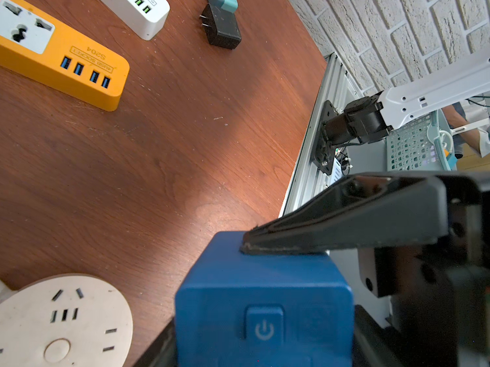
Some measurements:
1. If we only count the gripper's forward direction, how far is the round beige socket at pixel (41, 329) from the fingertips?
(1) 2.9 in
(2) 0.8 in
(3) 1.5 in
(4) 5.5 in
3
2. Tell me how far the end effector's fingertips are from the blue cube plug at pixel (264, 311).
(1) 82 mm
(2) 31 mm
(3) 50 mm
2
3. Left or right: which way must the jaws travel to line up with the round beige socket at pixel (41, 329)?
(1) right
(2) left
2
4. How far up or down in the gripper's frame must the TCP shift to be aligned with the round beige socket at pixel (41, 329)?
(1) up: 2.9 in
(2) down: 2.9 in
2
